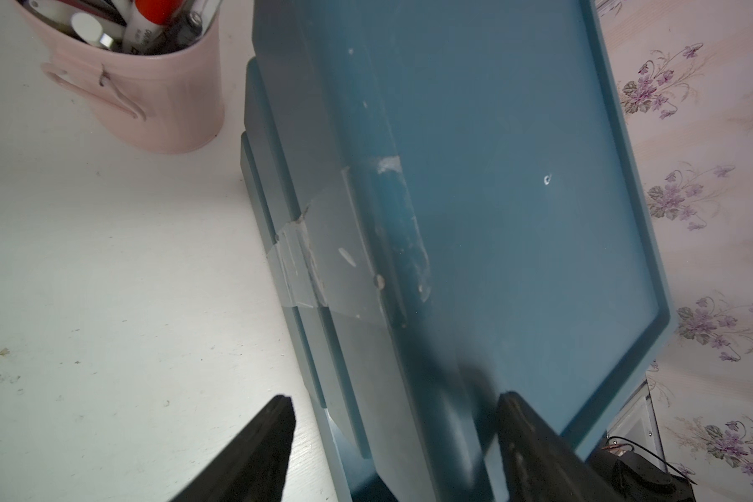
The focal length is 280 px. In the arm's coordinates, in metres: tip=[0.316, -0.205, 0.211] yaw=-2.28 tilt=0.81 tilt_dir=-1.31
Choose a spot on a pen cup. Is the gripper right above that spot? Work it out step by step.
Pen cup: pixel (154, 98)
Where the gripper would land: (396, 406)
Offset right in the image: about -0.101 m
Offset up in the image: about 0.148 m
Image right, in the arm's axes = (cos(yaw), sin(yaw)) = (cos(-2.28), sin(-2.28)) = (-0.651, -0.759)
Image up, in the arm's axes = (-sin(yaw), cos(yaw)) = (0.759, -0.651)
Move = offset right * image right + offset up * image up = -0.101 * (-0.651, -0.759) + 0.148 * (0.759, -0.651) = (0.178, -0.020) m
Target = tip + move = (0.316, -0.205) + (0.178, -0.020) = (0.494, -0.225) m
Distance to move = sqrt(0.178^2 + (-0.020)^2) = 0.179 m
Lined up (within 0.02 m)? 0.179 >= 0.02, so no
